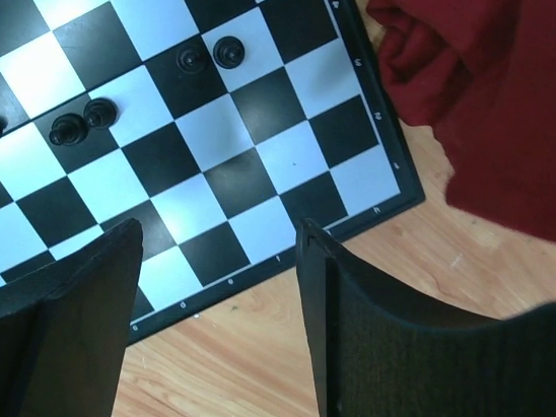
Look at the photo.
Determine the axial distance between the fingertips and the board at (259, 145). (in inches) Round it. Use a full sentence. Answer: Along the gripper's pointing direction, the board at (259, 145) lies ahead of the fingertips by 3 in.
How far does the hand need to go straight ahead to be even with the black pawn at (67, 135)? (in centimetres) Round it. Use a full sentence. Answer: The fingertips would draw level with the black pawn at (67, 135) after a forward move of 7 cm.
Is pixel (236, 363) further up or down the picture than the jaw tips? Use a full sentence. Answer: Pixel (236, 363) is further down in the picture.
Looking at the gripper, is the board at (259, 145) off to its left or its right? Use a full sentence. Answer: From the hand's current position, the board at (259, 145) is to the right.
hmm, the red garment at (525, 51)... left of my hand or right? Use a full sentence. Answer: The lateral correction needed for the red garment at (525, 51) is to the right.
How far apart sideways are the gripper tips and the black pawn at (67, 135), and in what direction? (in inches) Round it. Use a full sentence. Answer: Measured sideways from the fingers, the position of the black pawn at (67, 135) is 3 in left.
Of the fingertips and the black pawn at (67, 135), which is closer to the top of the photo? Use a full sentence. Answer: The black pawn at (67, 135) is nearer the top of the photo than the fingertips.
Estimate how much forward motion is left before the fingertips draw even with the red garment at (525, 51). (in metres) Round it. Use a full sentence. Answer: Depth-wise, along the approach, the red garment at (525, 51) lies in front of the fingers by 0.04 m.
